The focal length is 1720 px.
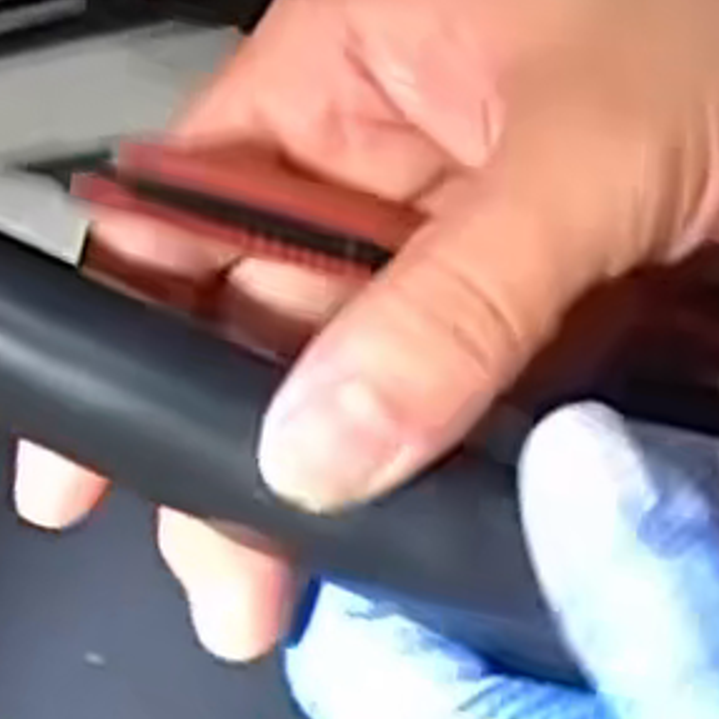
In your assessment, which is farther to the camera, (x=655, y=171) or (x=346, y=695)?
(x=346, y=695)

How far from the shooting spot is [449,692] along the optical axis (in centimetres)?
21.2

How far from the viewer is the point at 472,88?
216 mm

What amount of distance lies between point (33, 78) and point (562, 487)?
497 millimetres

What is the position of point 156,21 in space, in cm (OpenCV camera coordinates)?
(-7.9, -13.2, 65.9)

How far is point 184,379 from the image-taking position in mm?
213

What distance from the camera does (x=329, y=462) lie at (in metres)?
0.199

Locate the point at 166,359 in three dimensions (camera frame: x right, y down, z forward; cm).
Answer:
(-2.4, 0.0, 21.3)

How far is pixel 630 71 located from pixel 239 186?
50 millimetres

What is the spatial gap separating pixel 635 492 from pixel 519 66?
5.4cm

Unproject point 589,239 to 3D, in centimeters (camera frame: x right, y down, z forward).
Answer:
(2.7, -1.4, 19.9)

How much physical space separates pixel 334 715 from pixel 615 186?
7.7cm

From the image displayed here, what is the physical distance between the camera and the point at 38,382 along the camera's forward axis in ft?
0.687

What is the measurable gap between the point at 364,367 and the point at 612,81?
0.044 meters

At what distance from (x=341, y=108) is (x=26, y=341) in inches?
2.00

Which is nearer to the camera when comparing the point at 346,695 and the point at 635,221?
the point at 635,221

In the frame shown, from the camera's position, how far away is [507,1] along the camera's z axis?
0.213 meters

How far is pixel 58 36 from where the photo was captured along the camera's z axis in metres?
0.655

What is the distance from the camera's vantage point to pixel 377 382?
198mm

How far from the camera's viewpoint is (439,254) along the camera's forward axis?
0.199 meters
